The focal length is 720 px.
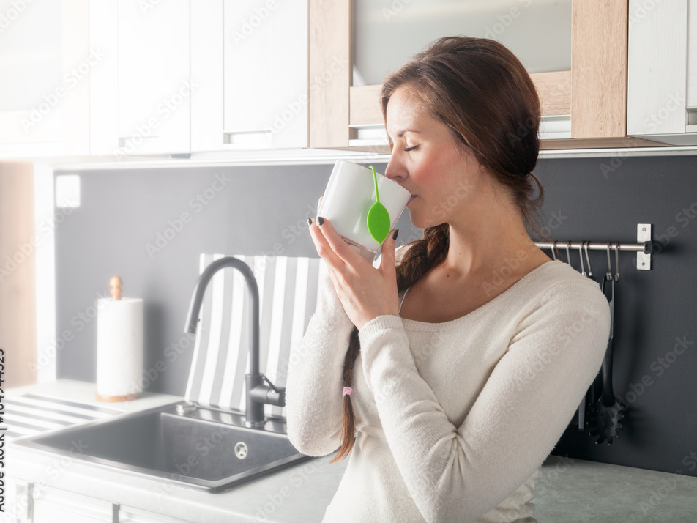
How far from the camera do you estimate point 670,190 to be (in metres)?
1.53

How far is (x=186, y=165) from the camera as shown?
7.42 feet

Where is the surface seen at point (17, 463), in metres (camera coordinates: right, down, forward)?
(-0.76, 0.46, 1.65)

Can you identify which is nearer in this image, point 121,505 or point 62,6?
point 121,505

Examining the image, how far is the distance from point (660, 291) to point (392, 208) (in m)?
0.81

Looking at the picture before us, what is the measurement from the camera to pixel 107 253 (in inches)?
97.3

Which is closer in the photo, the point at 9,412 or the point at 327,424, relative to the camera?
the point at 327,424

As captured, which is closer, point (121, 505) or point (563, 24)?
point (563, 24)

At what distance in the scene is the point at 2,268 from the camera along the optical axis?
2518 mm

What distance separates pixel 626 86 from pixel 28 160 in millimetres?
1814

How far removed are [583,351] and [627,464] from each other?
858mm

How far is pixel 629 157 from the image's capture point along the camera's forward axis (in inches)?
61.7

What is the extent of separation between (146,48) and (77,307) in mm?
1141

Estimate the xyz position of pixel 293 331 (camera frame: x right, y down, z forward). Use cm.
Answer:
(-16, 20, 204)

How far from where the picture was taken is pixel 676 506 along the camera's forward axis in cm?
137

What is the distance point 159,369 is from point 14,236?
75cm

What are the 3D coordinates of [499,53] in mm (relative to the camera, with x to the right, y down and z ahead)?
(216, -298, 1029)

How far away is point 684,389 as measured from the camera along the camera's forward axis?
154 cm

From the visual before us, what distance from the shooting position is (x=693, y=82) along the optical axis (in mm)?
1140

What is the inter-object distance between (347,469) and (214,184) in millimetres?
1319

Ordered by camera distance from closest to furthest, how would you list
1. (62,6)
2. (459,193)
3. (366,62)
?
(459,193) < (366,62) < (62,6)

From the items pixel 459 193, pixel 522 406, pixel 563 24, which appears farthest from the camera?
pixel 563 24

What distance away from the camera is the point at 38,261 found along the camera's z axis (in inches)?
103
